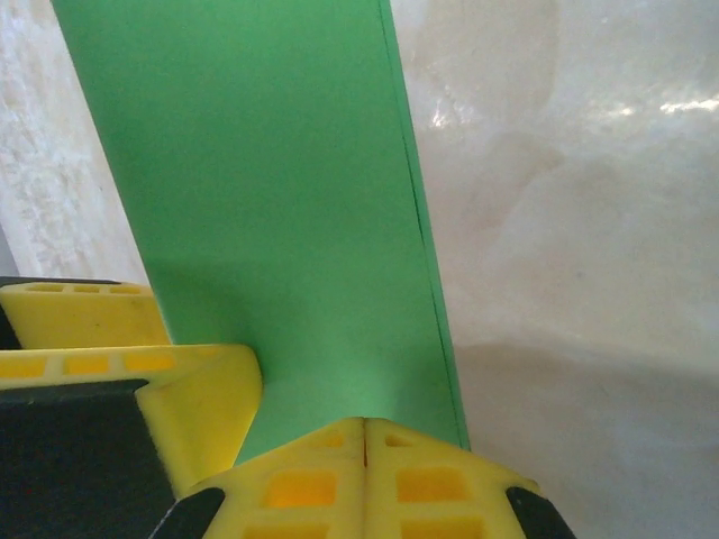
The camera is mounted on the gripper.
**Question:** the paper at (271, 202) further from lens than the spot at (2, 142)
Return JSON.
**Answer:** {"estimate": false}

